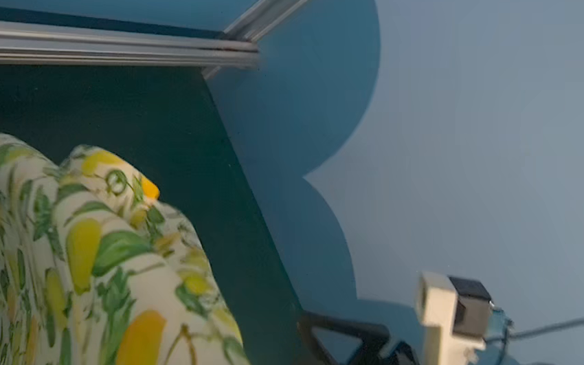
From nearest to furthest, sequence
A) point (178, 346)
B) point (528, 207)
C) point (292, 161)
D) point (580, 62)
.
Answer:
1. point (178, 346)
2. point (580, 62)
3. point (528, 207)
4. point (292, 161)

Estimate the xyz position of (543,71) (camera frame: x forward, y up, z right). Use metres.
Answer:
(0.592, 0.135, 0.320)

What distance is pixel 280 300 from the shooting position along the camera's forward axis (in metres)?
0.754

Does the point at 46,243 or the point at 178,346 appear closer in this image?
the point at 178,346

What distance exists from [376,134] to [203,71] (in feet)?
1.036

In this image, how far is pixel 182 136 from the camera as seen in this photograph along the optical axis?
697 mm

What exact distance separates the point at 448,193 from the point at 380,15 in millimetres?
263

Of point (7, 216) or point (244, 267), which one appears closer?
point (7, 216)

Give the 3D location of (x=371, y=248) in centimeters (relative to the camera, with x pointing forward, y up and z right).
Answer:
(75.6, -9.5, 12.4)

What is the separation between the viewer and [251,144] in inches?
32.18

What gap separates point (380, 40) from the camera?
26.72 inches

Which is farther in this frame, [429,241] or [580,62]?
[429,241]

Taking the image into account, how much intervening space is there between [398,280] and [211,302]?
66.3 cm

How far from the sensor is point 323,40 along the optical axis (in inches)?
28.27

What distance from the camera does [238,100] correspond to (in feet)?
2.660

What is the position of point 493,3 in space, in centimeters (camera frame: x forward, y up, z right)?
(59.9, 22.2, 26.5)

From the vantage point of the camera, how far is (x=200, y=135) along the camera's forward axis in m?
0.728

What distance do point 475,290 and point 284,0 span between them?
1.692ft

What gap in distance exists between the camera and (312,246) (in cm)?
80.0

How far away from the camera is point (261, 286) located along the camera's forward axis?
0.728 metres

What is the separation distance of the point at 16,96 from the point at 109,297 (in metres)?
0.481

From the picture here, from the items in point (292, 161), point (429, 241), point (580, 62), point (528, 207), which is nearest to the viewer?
point (580, 62)

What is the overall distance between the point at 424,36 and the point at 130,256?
60.8 cm
